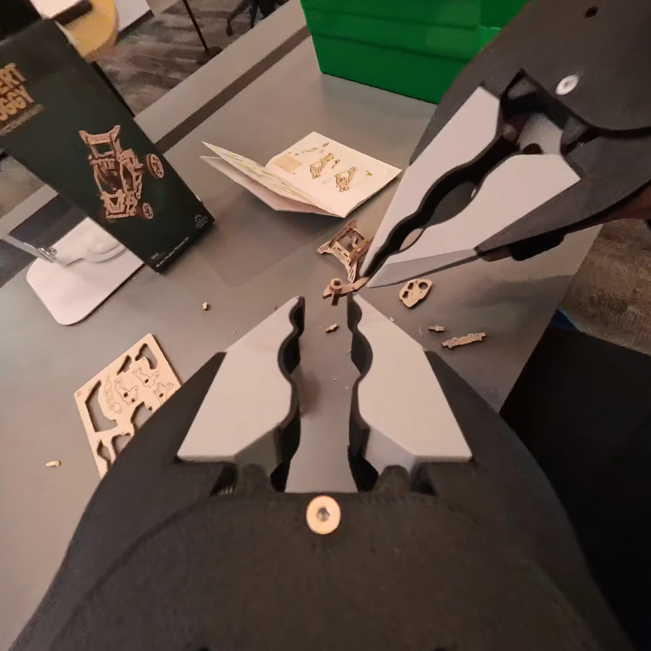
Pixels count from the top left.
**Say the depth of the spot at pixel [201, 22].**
Estimated at 287.7 cm.

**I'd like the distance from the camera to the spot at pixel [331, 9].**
That's 36.0 cm.

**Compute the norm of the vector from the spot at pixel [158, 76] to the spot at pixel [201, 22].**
~101.1 cm

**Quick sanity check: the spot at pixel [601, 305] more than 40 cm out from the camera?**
yes

